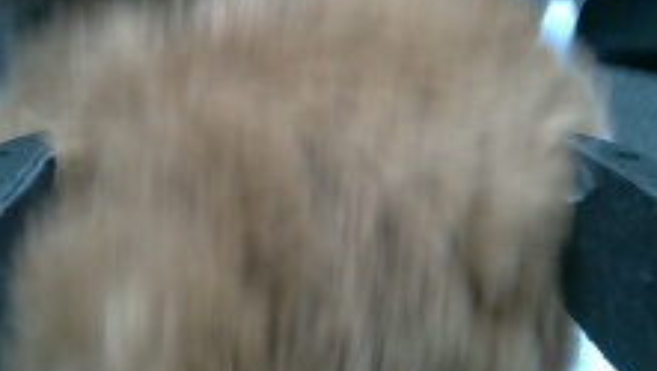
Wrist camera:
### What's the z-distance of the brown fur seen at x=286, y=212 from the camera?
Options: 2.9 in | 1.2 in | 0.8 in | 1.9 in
2.9 in

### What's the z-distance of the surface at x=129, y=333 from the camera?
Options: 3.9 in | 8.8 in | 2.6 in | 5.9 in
2.6 in

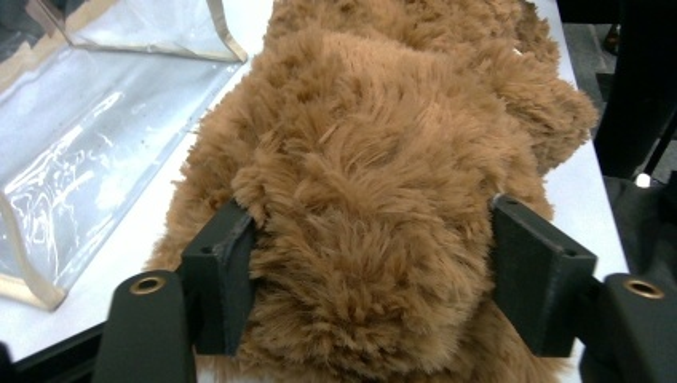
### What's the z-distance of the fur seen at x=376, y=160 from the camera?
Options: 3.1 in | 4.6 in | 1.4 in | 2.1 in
3.1 in

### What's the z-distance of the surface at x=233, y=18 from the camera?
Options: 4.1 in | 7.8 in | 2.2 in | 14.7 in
14.7 in

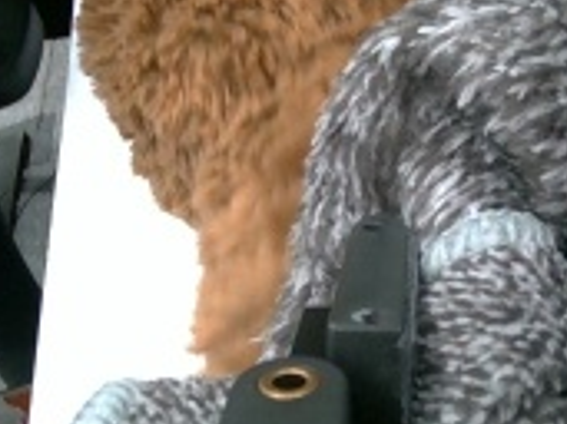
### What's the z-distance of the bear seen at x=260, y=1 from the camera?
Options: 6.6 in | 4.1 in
6.6 in

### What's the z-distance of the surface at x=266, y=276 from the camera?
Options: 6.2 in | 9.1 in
6.2 in

